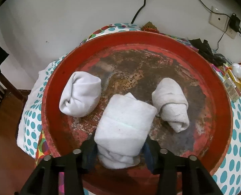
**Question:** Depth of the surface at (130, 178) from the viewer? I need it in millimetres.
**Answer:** 94 mm

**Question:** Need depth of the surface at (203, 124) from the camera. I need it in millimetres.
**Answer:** 125 mm

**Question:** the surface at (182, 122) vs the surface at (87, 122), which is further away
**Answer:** the surface at (87, 122)

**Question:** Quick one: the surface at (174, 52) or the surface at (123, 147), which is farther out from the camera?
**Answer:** the surface at (174, 52)

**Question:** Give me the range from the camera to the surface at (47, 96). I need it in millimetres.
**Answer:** 124 mm

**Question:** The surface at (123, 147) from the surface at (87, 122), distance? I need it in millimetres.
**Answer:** 75 mm

